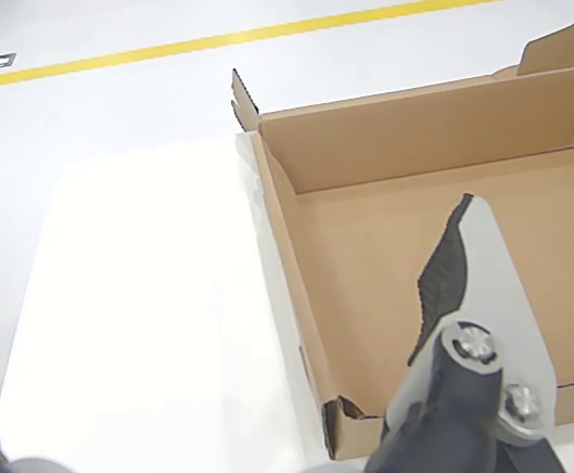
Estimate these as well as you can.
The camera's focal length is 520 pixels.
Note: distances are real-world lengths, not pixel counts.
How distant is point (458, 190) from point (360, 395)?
0.190 metres
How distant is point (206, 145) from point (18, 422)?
0.284 metres
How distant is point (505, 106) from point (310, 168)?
0.157 metres
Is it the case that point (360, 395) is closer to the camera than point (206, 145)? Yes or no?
yes
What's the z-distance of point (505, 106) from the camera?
0.432 metres
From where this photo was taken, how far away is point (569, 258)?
0.383 metres
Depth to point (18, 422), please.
0.311 metres
